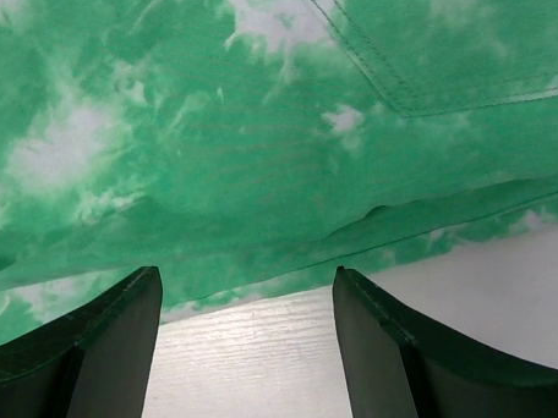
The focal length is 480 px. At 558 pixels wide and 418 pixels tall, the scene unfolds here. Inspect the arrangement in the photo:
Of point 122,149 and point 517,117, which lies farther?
point 122,149

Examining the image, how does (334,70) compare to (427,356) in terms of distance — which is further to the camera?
(334,70)

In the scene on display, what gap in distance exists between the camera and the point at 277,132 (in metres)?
0.22

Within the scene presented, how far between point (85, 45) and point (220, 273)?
127mm

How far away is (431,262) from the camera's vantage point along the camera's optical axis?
226 millimetres

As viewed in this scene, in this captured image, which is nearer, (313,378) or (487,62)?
(487,62)

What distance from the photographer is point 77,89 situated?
0.758 feet

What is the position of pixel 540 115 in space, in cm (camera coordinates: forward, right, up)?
(20.1, 10.5, 3.8)

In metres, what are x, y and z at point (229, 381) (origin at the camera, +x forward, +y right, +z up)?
(0.251, -0.026, -0.091)

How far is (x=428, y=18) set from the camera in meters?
0.21

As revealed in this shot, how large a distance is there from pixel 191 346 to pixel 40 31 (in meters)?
0.17

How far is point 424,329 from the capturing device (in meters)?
0.09

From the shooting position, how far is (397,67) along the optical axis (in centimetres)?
21.0

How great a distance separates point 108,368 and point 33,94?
18.5cm

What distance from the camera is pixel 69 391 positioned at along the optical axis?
74 millimetres

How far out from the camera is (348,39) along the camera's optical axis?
213mm

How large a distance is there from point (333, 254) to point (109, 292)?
5.03 inches

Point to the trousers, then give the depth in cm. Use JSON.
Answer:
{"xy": [224, 103], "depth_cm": 22.5}
